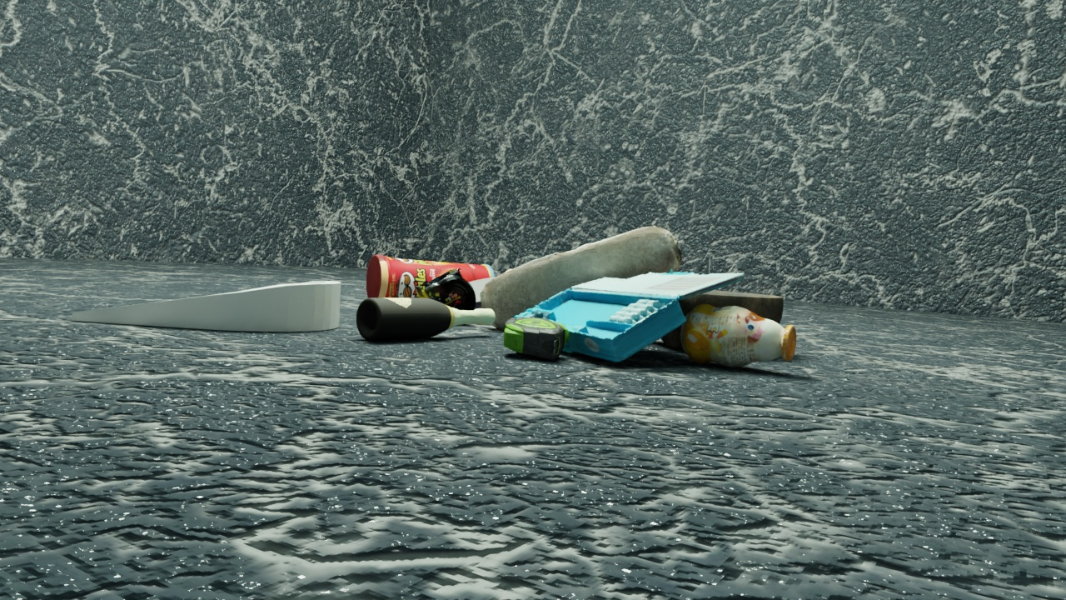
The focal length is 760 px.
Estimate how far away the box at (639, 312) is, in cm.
84.8
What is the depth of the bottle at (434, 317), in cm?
87.3
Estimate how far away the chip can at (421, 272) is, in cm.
135.8
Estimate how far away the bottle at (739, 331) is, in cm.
77.6
